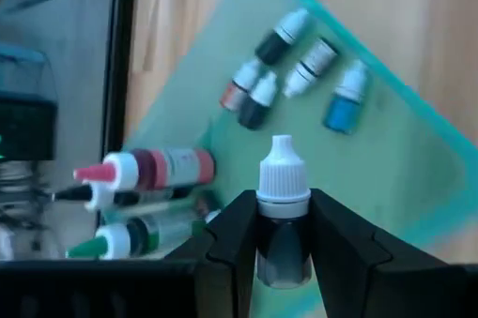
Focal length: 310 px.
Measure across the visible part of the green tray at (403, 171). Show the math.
Real span ~ 27.0 cm
Edge pixels: (189, 50), (457, 227)
Span in the image = sqrt((457 - 189)**2 + (227 - 50)**2) = 321 px
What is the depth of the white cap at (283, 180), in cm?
9.7
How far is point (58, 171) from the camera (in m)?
2.40
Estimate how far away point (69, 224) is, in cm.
230.7
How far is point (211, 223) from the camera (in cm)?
7.7
